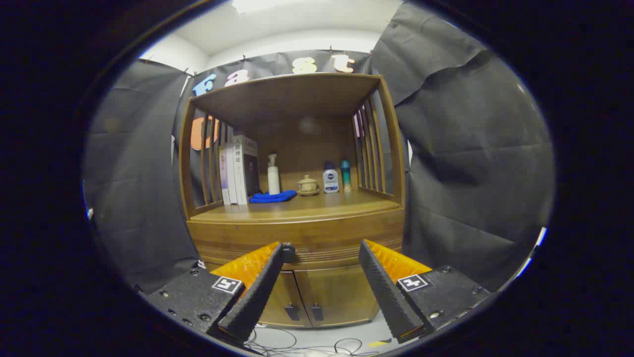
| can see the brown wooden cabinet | true |
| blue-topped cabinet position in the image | not visible |
